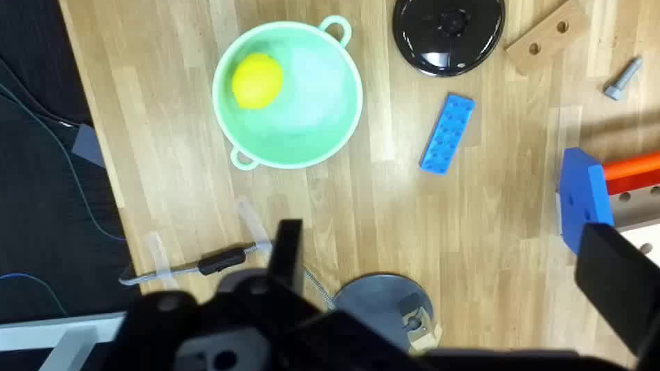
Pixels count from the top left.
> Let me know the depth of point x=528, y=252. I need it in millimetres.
About 665 millimetres.
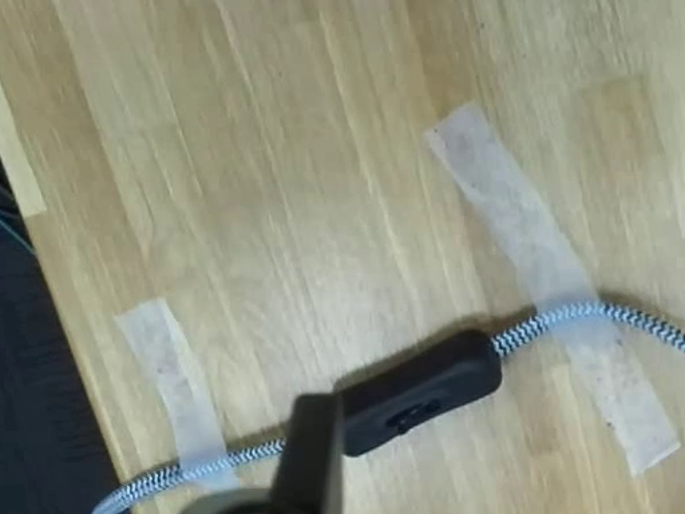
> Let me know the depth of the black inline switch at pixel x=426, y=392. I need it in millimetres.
About 290 millimetres.
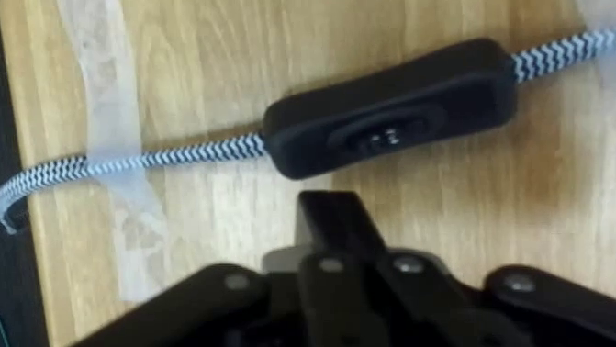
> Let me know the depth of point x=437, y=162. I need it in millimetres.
About 177 millimetres.
